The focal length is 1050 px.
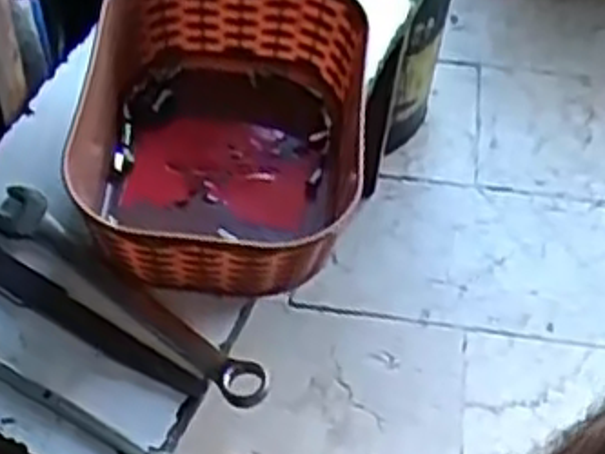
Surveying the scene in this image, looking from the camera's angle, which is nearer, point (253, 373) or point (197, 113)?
point (253, 373)

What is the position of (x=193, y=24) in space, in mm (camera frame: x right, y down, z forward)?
(-71, -131, 686)

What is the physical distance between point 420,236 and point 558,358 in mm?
156

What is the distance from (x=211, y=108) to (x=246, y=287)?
0.480ft

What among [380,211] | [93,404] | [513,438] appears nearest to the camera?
[93,404]

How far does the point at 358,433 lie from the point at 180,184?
27.6 centimetres

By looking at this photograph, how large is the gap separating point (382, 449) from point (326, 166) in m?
0.261

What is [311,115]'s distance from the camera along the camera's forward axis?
0.683 meters

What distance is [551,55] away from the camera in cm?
105.6

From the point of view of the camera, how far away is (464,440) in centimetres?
81.6

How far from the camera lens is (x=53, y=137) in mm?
652

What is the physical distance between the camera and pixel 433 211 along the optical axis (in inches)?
37.20

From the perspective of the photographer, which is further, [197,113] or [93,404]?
[197,113]

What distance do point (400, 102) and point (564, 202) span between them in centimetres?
17.8

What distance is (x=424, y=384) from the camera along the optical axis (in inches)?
33.23

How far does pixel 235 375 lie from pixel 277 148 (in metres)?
0.164

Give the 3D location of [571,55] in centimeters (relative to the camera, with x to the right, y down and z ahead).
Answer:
(26.1, -16.7, 104.9)

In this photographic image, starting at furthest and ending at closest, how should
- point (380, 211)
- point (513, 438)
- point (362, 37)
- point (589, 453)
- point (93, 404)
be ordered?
point (380, 211) > point (513, 438) > point (362, 37) > point (93, 404) > point (589, 453)

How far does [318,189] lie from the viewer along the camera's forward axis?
65.2 cm

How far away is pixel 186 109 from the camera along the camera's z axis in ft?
2.232

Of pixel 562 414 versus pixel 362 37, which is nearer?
pixel 362 37

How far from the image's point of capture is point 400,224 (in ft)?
3.050

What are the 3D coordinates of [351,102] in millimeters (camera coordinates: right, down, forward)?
(30, -77, 654)
